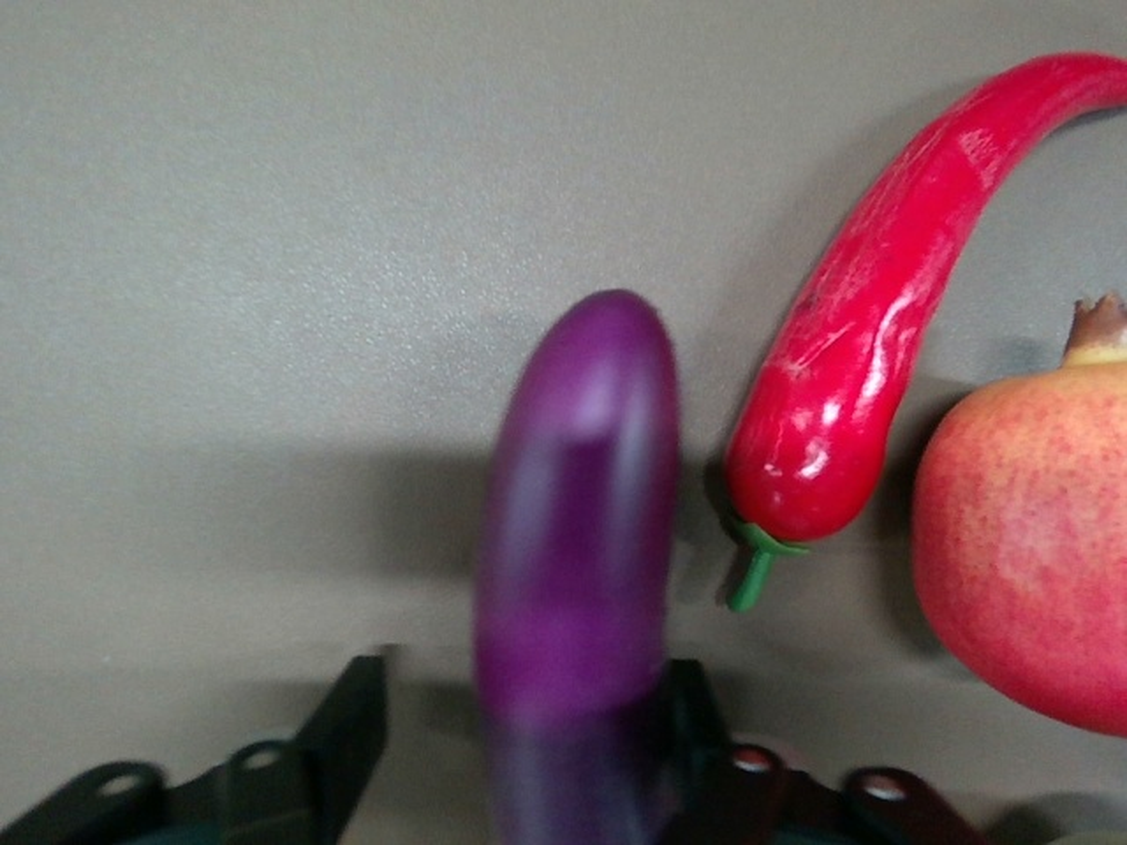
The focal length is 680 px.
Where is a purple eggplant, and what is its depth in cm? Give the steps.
Pixel: (576, 532)
Edges: (479, 563), (665, 572)
Size in the image = √((665 − 479)² + (572 − 563)²) = 186 px
True size ≈ 3.8 cm
Depth = focal length × true size ÷ size in the image = 680 × 3.8 ÷ 186 = 13.9 cm
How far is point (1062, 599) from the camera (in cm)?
12.3
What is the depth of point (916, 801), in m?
0.099
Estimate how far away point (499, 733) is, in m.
0.135
